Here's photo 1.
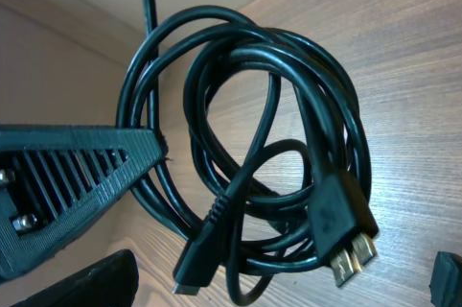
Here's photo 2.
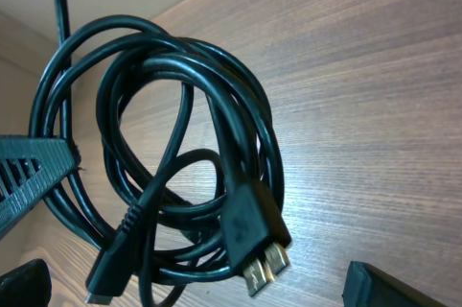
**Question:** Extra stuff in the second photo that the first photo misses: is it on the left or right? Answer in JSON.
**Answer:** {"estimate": "right"}

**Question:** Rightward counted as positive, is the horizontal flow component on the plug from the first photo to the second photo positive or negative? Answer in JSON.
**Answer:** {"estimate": "negative"}

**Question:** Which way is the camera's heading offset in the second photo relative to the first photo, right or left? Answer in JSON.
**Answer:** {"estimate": "right"}

